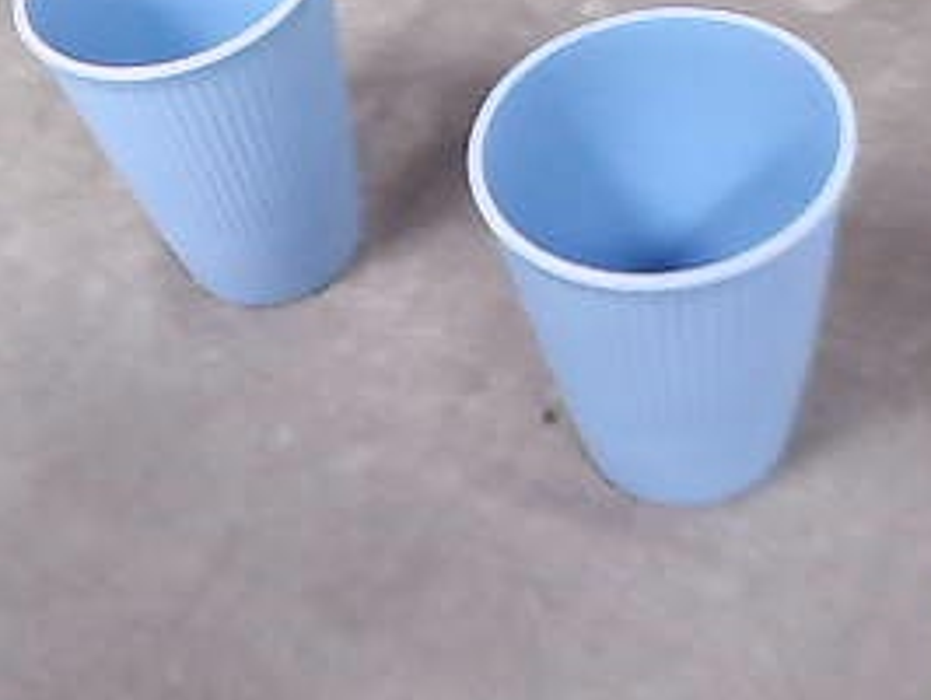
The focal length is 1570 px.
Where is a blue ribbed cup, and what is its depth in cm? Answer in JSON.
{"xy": [176, 5], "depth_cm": 44.6}
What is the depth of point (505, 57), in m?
0.516
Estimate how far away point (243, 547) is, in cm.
42.0
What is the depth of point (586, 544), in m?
0.402
